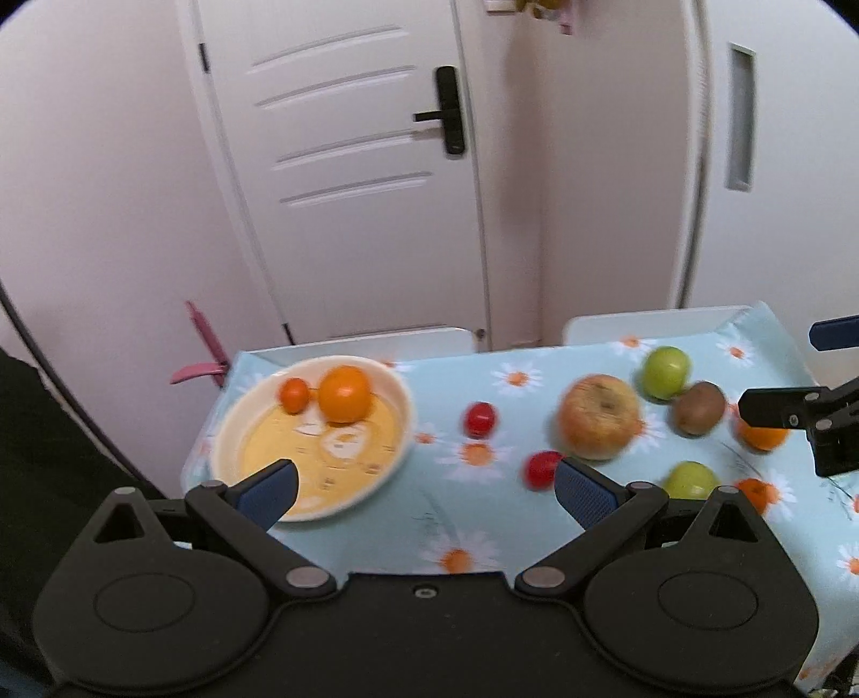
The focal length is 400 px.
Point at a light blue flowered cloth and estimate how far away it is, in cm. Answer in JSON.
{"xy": [457, 510], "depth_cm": 31.1}
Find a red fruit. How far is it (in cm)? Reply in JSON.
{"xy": [478, 422], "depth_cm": 35.6}
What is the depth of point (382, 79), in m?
0.934
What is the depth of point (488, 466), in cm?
34.1
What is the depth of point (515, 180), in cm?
112.9
